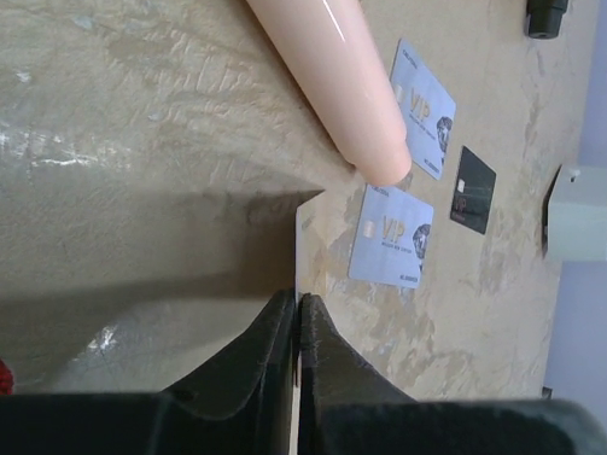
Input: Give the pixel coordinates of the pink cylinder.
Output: (316, 28)
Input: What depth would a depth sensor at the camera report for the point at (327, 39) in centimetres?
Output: 15.4 cm
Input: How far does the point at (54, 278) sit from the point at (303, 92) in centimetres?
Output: 10.8 cm
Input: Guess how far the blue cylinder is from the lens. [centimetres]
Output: I can't find the blue cylinder in this picture.
